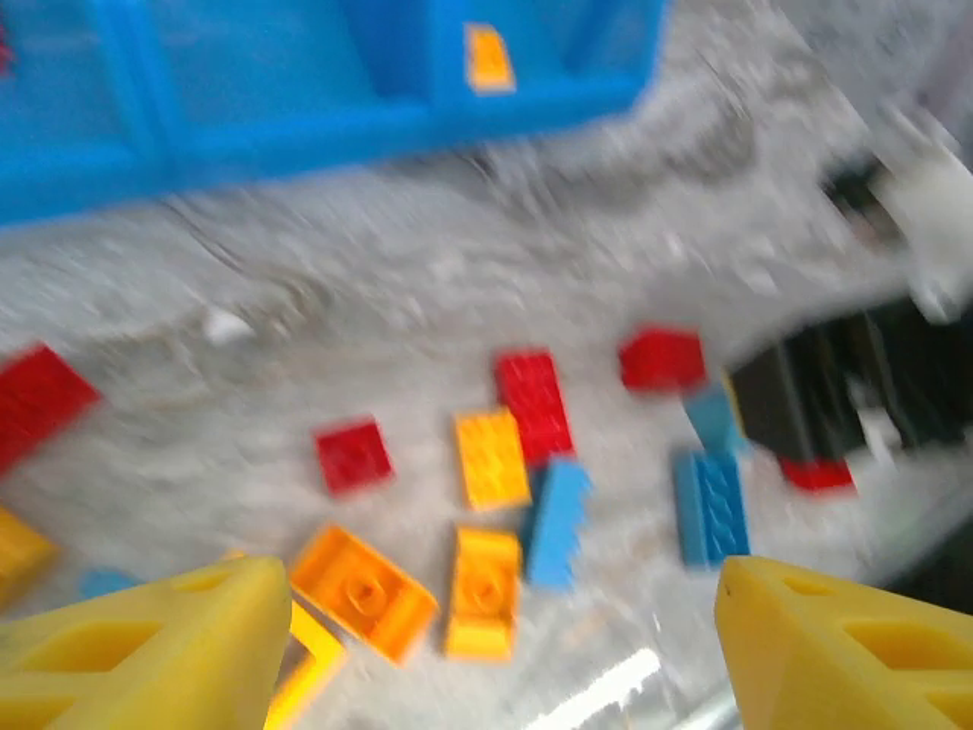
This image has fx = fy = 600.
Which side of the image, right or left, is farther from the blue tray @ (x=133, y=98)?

Right

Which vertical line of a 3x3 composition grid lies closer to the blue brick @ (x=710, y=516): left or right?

Right

